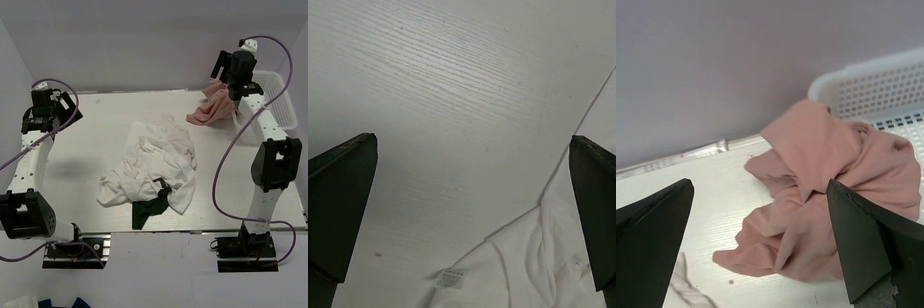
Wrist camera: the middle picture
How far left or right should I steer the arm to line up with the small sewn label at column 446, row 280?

3.4cm to the left

